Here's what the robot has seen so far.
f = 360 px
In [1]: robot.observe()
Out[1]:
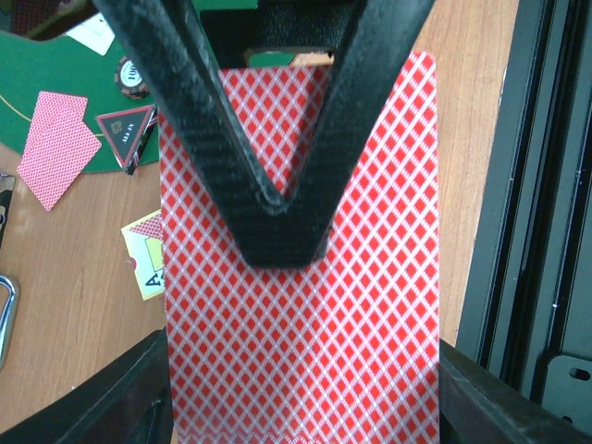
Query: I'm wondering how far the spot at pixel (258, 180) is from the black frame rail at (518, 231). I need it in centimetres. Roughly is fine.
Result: Just about 25 cm.
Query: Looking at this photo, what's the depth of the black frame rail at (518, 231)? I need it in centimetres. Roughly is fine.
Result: Roughly 26 cm.
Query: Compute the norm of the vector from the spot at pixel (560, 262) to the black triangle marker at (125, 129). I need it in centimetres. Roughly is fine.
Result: It's about 36 cm.
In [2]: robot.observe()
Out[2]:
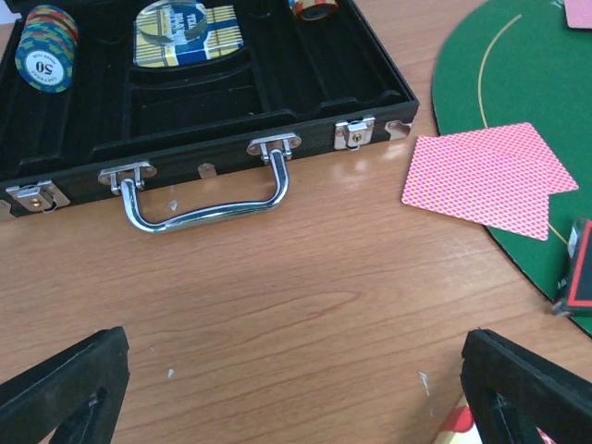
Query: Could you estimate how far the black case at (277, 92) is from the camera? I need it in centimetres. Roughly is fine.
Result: 27 cm or so.
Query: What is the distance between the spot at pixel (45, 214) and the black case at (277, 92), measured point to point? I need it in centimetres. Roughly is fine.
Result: It's about 18 cm.
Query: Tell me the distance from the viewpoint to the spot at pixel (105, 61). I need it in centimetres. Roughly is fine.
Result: Estimated at 31 cm.
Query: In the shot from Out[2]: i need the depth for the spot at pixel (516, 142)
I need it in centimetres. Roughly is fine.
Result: That's 26 cm.
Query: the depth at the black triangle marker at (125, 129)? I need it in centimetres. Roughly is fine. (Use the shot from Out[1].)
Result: The camera is 32 cm from the black triangle marker at (125, 129).
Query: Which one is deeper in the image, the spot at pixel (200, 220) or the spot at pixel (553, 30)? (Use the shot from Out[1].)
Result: The spot at pixel (553, 30) lies farther out.
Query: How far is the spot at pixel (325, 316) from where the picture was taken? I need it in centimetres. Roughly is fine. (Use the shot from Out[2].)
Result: Roughly 20 cm from the viewpoint.
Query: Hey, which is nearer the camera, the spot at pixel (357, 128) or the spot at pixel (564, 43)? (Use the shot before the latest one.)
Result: It looks like the spot at pixel (357, 128) is nearer.
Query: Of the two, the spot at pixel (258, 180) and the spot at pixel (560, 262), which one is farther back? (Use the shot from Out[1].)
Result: The spot at pixel (560, 262) is the more distant one.
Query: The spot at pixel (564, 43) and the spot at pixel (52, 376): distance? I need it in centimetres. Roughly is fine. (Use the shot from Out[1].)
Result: 51 cm or so.
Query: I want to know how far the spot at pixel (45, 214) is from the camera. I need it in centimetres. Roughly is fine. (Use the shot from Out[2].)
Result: 24 cm from the camera.
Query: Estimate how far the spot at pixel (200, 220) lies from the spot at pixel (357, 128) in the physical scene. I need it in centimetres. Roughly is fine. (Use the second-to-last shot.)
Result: Looks like 4 cm.
